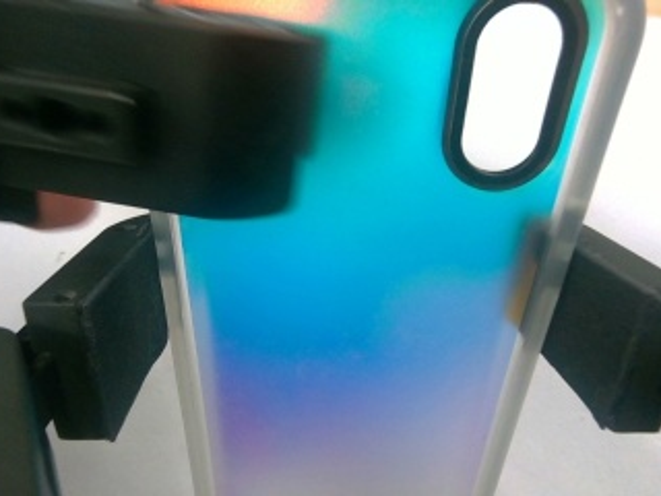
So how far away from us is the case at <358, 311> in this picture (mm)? The distance from the camera to the case at <358, 311> is 87 mm.
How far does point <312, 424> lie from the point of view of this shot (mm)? The depth of point <312, 424> is 98 mm.
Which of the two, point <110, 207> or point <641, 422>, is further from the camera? When point <110, 207> and point <641, 422> are compared by camera distance, the farther is point <110, 207>.
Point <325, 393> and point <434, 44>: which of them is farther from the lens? Comparing how far point <325, 393> and point <434, 44> are from the camera, the farther is point <325, 393>.
